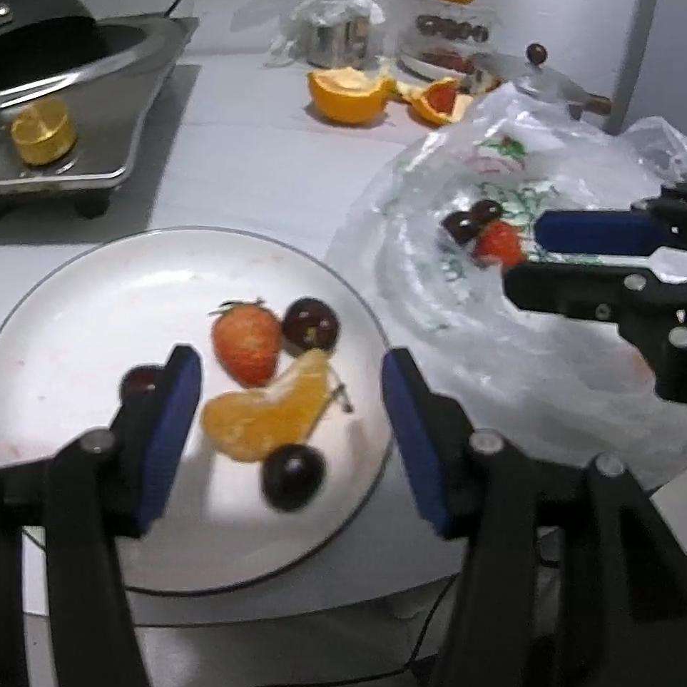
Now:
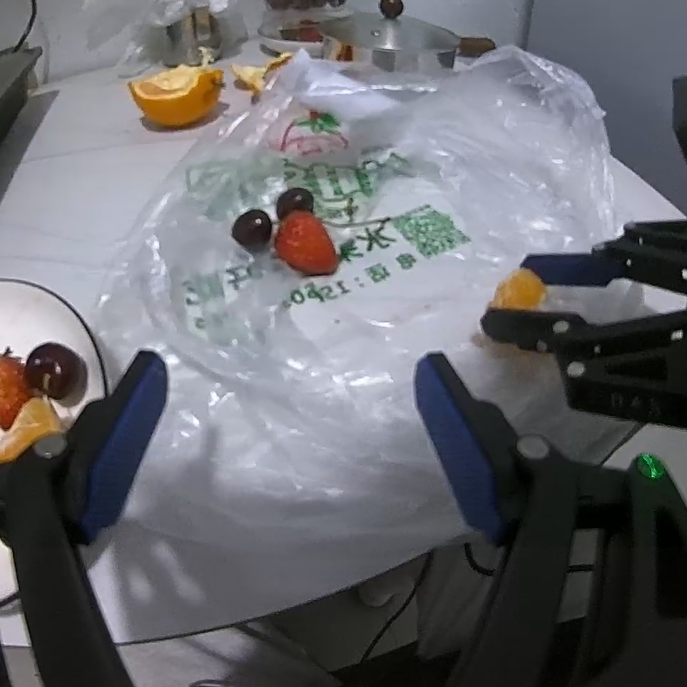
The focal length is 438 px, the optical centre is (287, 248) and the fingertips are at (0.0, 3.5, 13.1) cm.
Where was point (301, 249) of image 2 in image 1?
[503, 252]
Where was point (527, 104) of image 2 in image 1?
[660, 166]
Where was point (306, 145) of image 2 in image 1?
[490, 164]
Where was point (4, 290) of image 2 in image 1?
[230, 241]
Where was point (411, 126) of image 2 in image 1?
[568, 166]
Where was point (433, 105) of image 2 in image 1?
[590, 153]
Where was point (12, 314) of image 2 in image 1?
[236, 268]
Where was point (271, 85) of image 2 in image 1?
[478, 107]
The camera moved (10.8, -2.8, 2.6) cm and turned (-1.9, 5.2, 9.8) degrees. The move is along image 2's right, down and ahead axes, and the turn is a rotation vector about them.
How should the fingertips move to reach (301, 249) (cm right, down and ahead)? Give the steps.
Same point in image 1: (503, 252)
Lens distortion: too large to triangulate
Estimated depth ≈ 24.6 cm
Right of the camera = (x − centre x) × depth ÷ focal length = (301 − 287) × 24.6 ÷ 438 = 0.8 cm
Down from the camera = (y − centre y) × depth ÷ focal length = (249 − 248) × 24.6 ÷ 438 = 0.1 cm
From the fingertips = (right, down, depth) − fingertips = (0.8, 0.1, 24.6) − (0.0, 3.5, 13.1) = (0.8, -3.4, 11.5) cm
Would the fingertips close on that exact spot? no
